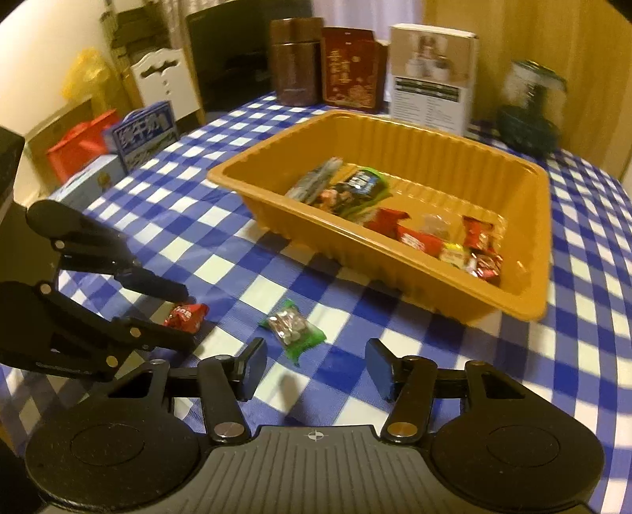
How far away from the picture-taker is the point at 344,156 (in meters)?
0.357

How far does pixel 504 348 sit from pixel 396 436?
17.3 centimetres

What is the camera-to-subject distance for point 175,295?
8.18 inches

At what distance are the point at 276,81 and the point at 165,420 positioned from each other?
62.7 cm

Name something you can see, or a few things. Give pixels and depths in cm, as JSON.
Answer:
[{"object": "green-wrapped candy", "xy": [294, 332], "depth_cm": 18.9}, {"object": "orange tray", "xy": [541, 253], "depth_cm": 15.0}, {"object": "red-wrapped candy", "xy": [186, 316], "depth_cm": 19.3}, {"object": "red bag", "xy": [79, 146], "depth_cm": 74.5}, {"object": "blue carton", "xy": [146, 131], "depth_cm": 72.3}]

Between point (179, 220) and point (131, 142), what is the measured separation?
0.652 m

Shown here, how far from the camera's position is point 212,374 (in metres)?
0.081

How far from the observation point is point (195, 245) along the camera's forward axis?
269 mm

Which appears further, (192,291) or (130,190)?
(130,190)

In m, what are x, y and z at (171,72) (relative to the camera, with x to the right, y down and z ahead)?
(-0.705, -0.984, 1.070)

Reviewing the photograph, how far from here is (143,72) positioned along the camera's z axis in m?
0.943

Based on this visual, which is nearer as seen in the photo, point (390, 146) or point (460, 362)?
point (460, 362)

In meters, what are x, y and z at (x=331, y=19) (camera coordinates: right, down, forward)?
(0.077, -1.268, 1.070)

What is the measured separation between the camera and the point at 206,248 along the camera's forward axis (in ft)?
0.872

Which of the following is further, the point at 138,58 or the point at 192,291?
the point at 138,58

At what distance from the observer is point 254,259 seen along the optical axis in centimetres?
25.3

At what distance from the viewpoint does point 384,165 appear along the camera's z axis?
33.6cm

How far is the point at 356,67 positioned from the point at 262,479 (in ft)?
1.892
